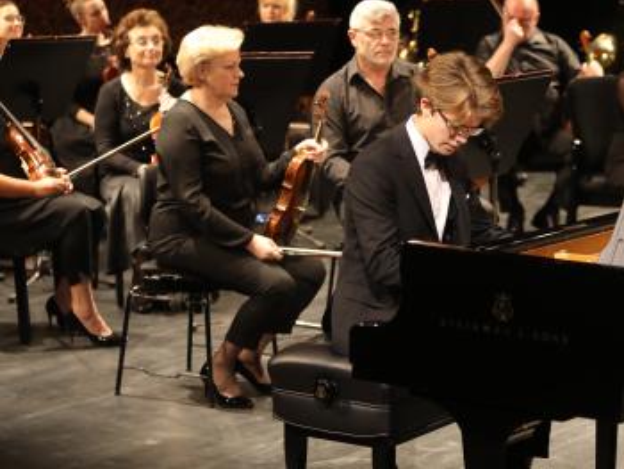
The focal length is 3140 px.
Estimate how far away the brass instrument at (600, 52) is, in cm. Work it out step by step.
Opposite edges: (604, 32), (604, 69)
Actual span ≈ 21.3 cm
Span in pixels = 69 − 32 = 37 px
Depth = focal length × actual span ÷ span in pixels = 3140 × 21.3 ÷ 37 = 1807.6 cm
